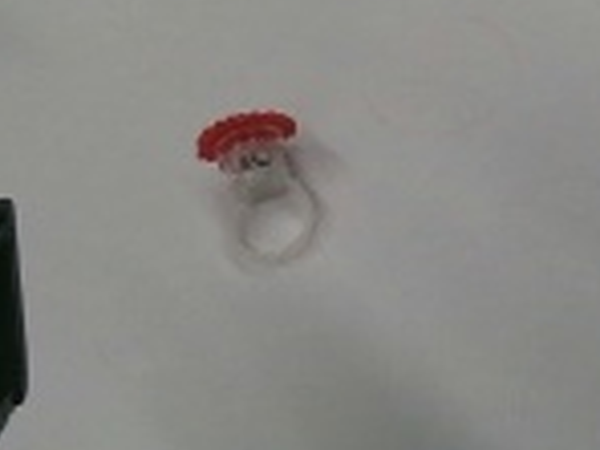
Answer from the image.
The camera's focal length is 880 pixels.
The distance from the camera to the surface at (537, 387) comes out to 166 millimetres.
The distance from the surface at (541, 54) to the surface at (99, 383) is 127 millimetres.
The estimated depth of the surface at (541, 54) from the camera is 209 millimetres.
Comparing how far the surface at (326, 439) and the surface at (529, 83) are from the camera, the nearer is the surface at (326, 439).
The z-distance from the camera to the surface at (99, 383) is 196 millimetres.
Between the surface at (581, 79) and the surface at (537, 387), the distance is 77 millimetres.
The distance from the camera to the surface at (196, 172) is 221 millimetres.
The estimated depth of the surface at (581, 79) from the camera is 201 millimetres.
